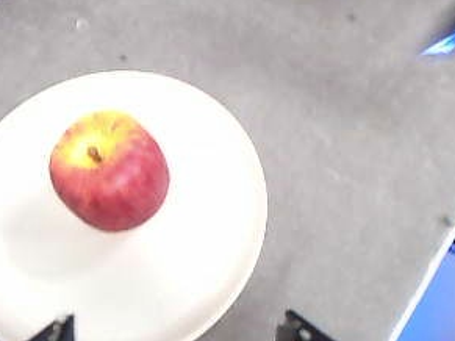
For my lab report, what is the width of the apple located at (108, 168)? 74 mm
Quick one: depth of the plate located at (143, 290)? 446 mm
